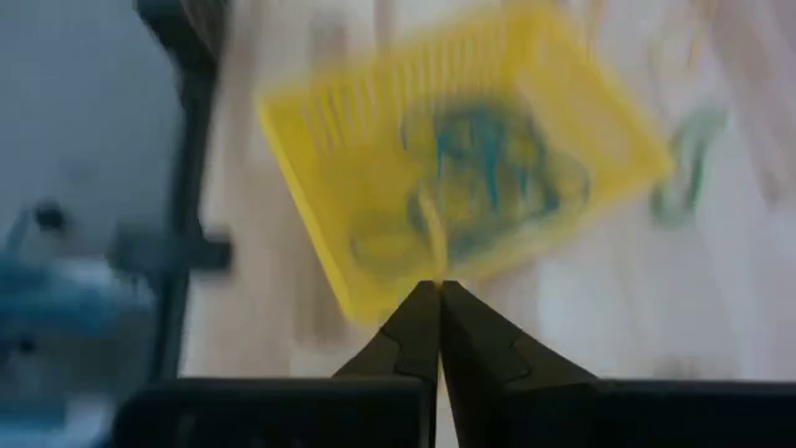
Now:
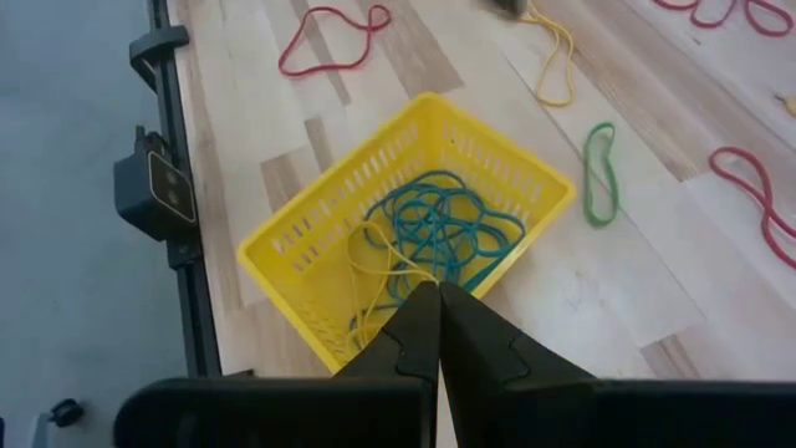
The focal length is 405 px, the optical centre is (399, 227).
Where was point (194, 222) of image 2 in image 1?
[218, 58]
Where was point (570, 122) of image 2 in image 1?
[675, 93]
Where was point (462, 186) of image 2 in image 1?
[529, 118]
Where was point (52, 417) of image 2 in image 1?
[36, 218]
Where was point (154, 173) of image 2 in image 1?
out of view
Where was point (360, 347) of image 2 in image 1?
[359, 257]
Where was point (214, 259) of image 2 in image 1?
[229, 108]
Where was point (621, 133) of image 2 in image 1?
[728, 128]
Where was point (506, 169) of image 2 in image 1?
[594, 119]
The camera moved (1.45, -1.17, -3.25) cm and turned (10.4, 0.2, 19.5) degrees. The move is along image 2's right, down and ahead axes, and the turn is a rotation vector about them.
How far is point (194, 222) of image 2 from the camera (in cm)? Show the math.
In image 1: (218, 58)
Lens distortion: small
With the camera's turn undone = (218, 58) rotated by (-10.4, -0.2, -19.5) degrees = (192, 203)
Shift in y = 203 - 222 = -19 px
Pixels from centre = 203 - 227 = -24 px
Depth = (focal length × move down - pixels from centre × move ahead) / shift = (405 × (-1.17) - (-24) × (-3.25)) / (-19) = (-473.85 - 78) / (-19) = -551.85 / (-19) = 29.0 cm
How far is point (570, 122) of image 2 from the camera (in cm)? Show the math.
In image 1: (675, 93)
Lens distortion: small
With the camera's turn undone = (675, 93) rotated by (-10.4, -0.2, -19.5) degrees = (612, 92)
Shift in x = 612 - 570 = 42 px
Pixels from centre = 612 - 399 = 213 px
Depth = (focal length × move right - pixels from centre × move ahead) / shift = (405 × 1.45 - 213 × (-3.25)) / 42 = (587.25 - (-692.25)) / 42 = 1279.5 / 42 = 30.5 cm
